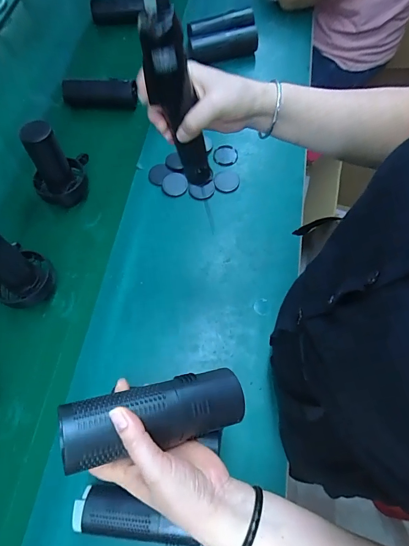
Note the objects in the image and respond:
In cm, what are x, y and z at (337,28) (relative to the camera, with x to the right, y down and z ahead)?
(35.1, -64.4, 94.0)

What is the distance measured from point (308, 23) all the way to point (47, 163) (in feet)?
2.486

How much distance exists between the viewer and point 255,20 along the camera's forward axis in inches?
33.92

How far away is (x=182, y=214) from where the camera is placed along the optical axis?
67.9cm

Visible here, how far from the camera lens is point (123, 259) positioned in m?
0.625

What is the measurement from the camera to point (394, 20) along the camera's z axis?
96.0cm

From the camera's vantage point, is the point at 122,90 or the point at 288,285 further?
the point at 122,90

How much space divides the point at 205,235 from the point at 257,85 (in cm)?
31.9

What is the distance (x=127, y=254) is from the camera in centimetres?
63.2

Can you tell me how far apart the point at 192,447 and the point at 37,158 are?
529 millimetres

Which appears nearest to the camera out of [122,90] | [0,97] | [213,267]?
[213,267]

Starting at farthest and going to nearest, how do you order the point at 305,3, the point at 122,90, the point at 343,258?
the point at 305,3 → the point at 122,90 → the point at 343,258

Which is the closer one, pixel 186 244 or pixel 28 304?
pixel 28 304

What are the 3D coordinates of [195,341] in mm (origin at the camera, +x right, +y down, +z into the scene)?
(-15, 113, 580)

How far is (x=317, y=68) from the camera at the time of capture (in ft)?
3.315

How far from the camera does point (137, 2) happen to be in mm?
892

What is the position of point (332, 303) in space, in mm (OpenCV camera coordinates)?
(97, 24, 273)

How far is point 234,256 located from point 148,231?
0.167 m

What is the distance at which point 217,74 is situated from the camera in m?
0.357

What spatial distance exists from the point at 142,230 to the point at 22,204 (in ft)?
2.210

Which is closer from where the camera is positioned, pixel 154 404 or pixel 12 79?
pixel 154 404

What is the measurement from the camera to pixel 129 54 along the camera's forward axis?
1.051 meters

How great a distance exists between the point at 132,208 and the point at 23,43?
34.26 inches
